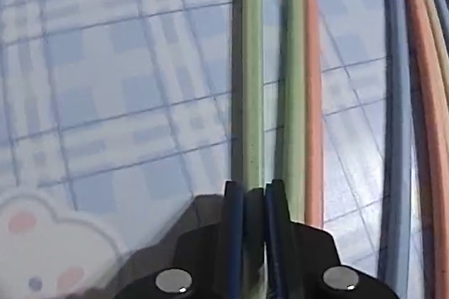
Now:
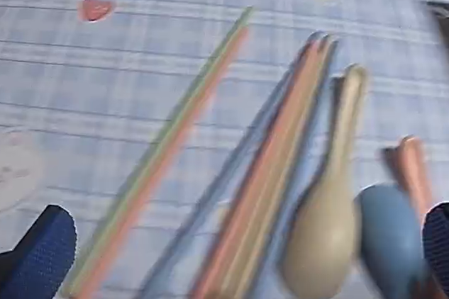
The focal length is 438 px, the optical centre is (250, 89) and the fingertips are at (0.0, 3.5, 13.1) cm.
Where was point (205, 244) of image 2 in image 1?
[420, 249]
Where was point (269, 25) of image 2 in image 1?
out of view
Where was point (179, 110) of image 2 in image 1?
[289, 57]
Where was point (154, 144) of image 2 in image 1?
[282, 127]
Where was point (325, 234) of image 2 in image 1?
out of view
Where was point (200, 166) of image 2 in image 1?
[356, 137]
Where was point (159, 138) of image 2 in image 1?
[284, 114]
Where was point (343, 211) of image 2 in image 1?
out of view
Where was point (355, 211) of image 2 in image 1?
out of view
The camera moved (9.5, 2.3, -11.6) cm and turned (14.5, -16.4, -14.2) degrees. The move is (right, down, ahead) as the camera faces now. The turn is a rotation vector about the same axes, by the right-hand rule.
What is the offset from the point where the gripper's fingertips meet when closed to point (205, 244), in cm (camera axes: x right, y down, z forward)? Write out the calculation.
Match in image 1: (420, 249)
Lens distortion: significant, but it mostly cancels in the depth
Without the rotation = (420, 249) rotated by (-14.5, 16.4, 14.2) degrees = (553, 508)
Disparity in x = 553 - 205 = 348 px
Pixels from centre = 553 - 250 = 303 px
Depth = (focal length * move right - pixels from centre * move ahead) / disparity = (438 * 9.5 - 303 * (-11.6)) / 348 = (4161 - (-3514.8)) / 348 = 7675.8 / 348 = 22.1 cm
Right of the camera ≈ -2.4 cm
Down from the camera ≈ 8.2 cm
Offset = (right, down, depth) - fingertips = (-2.4, 8.2, 22.1) - (0.0, 3.5, 13.1) = (-2.4, 4.7, 9.0) cm
Between the fingers? no
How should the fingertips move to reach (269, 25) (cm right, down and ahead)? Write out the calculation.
Match in image 1: out of view, so can't triangulate
Depth by eye ≈ 31.0 cm
Right of the camera = (x - centre x) * depth / focal length = (269 - 250) * 31.0 / 438 = 1.3 cm
Down from the camera = (y - centre y) * depth / focal length = (25 - 89) * 31.0 / 438 = -4.5 cm
Offset = (right, down, depth) - fingertips = (1.3, -4.5, 31.0) - (0.0, 3.5, 13.1) = (1.3, -8.0, 17.9) cm
Between the fingers? no
